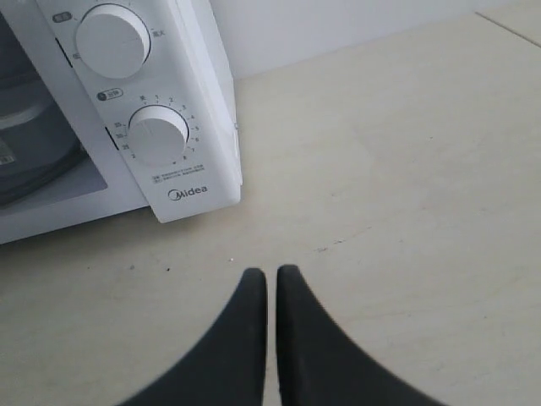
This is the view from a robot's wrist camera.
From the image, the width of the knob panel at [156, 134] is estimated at 1.7 inches.
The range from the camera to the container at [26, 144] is 17.1 inches.
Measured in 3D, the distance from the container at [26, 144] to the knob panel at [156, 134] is 7.9 inches.
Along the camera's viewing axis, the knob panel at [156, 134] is 12.5 inches out.
